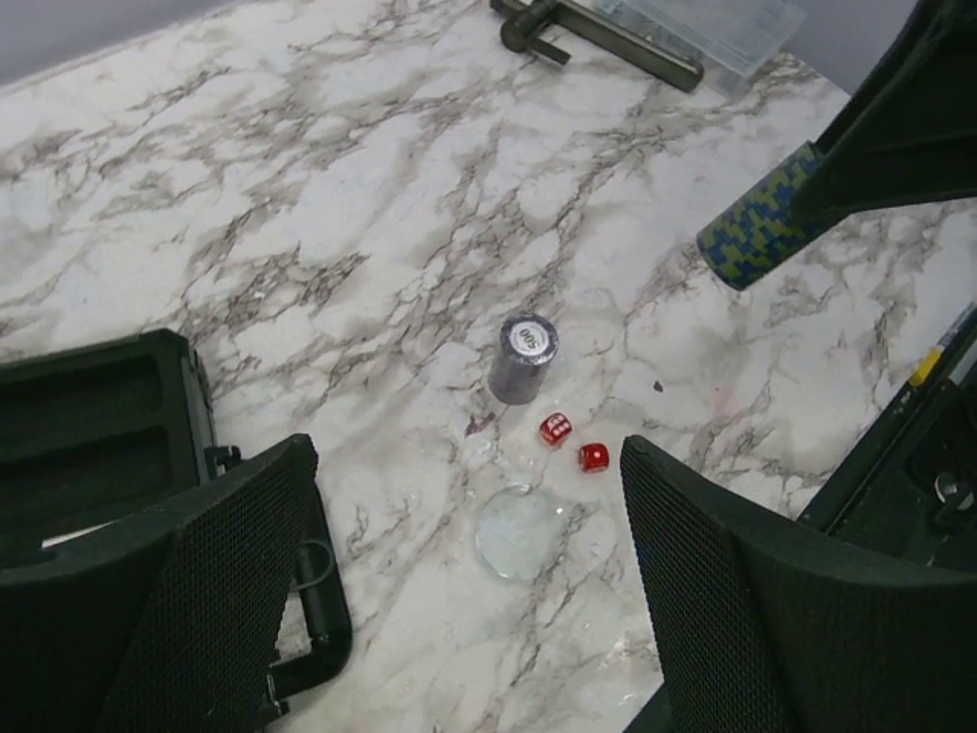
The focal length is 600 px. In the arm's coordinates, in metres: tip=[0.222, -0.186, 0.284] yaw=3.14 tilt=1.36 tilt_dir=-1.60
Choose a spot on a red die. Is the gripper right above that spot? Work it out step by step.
Red die: pixel (554, 428)
Going straight down, the gripper lands at: (435, 596)
Offset right in the image: about 0.080 m
Offset up in the image: about 0.112 m
Image right, in the arm's axes = (cos(yaw), sin(yaw)) = (cos(3.14), sin(3.14)) = (-1.000, 0.002)
Image up, in the arm's axes = (-sin(yaw), cos(yaw)) = (-0.002, -1.000)
Move = offset right * image right + offset up * image up = 0.080 * (-1.000, 0.002) + 0.112 * (-0.002, -1.000) = (-0.080, -0.112) m
Target = tip + move = (0.222, -0.186) + (-0.080, -0.112) = (0.142, -0.298) m
Length of the move = sqrt((-0.080)^2 + (-0.112)^2) = 0.138 m
Lined up (within 0.02 m)? 0.138 >= 0.02, so no
